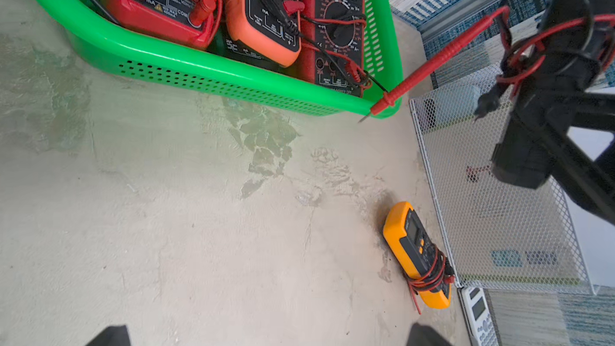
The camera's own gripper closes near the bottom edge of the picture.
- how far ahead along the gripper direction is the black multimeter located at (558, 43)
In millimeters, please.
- 122 millimeters forward.
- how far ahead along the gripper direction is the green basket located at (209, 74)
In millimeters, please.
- 142 millimeters forward.
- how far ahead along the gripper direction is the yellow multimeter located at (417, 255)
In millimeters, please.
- 242 millimeters forward.
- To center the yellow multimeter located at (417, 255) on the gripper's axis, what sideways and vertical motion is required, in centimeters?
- You'd move 19.8 centimeters to the right and 18.0 centimeters down.
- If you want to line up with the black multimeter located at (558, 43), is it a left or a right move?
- The answer is right.
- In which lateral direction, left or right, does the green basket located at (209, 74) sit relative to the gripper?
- Going by the photo, left.
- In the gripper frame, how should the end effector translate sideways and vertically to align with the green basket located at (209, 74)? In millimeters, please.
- To line the gripper up with the green basket located at (209, 74) in its own frame, it should move 40 millimeters to the left and 55 millimeters up.
